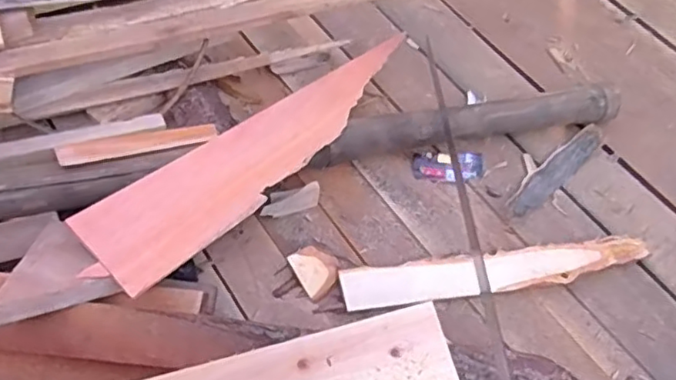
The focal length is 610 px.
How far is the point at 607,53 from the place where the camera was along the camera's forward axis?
3.857 feet

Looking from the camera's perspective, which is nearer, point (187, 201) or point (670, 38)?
point (187, 201)

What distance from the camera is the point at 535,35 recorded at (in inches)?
46.61

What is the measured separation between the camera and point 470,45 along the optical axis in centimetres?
116.4

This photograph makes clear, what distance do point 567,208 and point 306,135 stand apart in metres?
0.431

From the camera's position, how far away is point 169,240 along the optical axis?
742 mm

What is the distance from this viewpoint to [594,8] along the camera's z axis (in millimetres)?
1255

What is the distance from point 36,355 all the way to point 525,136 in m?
0.788

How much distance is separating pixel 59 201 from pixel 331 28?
1.864 feet

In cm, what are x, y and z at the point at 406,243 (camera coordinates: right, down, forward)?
(10.2, 8.0, 90.6)

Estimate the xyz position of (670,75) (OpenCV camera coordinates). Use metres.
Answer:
(0.634, -0.218, 1.161)

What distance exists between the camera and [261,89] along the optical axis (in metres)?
1.048

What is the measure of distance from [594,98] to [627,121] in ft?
0.410

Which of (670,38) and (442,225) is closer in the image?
(442,225)

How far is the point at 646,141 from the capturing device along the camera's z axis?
3.472 feet

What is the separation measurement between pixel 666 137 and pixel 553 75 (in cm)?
22.2

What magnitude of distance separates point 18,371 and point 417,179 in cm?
60.7

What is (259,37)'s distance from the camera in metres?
1.064

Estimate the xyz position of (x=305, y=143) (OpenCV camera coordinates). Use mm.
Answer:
(-47, -66, 869)

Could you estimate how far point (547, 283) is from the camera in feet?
2.863

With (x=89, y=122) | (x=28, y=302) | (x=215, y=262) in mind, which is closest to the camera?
(x=28, y=302)

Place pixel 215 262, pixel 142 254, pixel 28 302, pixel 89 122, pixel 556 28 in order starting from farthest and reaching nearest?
pixel 556 28 → pixel 89 122 → pixel 215 262 → pixel 142 254 → pixel 28 302

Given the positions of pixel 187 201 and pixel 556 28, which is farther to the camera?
pixel 556 28
